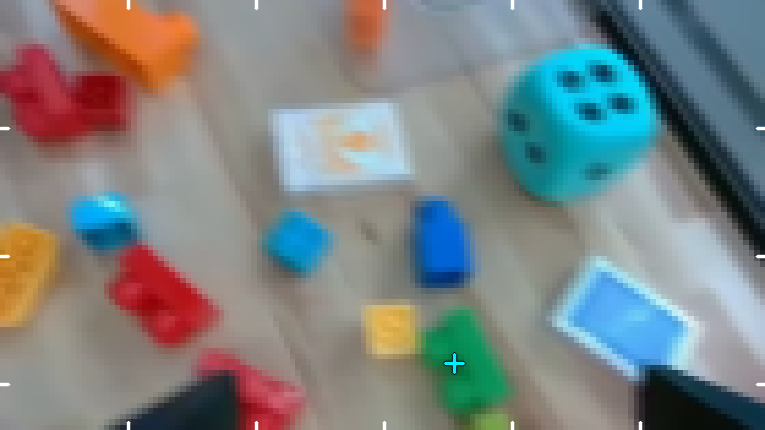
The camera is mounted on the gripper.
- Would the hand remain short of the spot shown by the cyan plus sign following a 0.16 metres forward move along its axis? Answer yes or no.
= yes
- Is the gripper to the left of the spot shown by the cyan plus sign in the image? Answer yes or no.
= yes
